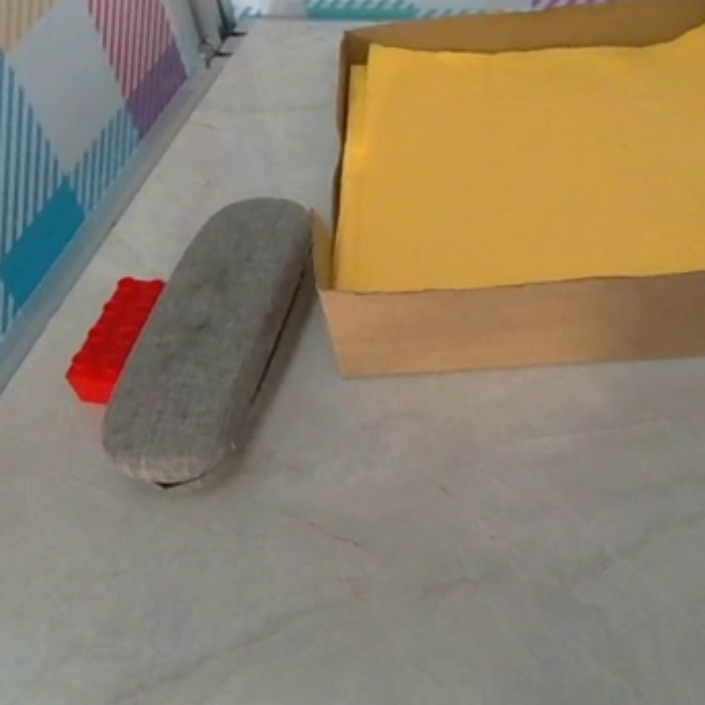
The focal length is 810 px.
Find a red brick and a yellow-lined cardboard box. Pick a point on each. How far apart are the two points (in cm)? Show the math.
Red brick: pixel (113, 339), depth ≈ 37.2 cm
Yellow-lined cardboard box: pixel (570, 154), depth ≈ 40.0 cm
Difference in the image plane ≈ 23.7 cm
Depth difference = 40.0 - 37.2 = 2.8 cm
Total distance = sqrt(difference in the image plane^2 + depth difference^2) = sqrt(23.7^2 + 2.8^2) = 23.9 cm
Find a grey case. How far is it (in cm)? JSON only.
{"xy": [208, 339], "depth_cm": 34.4}
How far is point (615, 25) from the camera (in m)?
0.445
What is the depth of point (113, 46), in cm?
55.8
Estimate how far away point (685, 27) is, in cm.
44.1
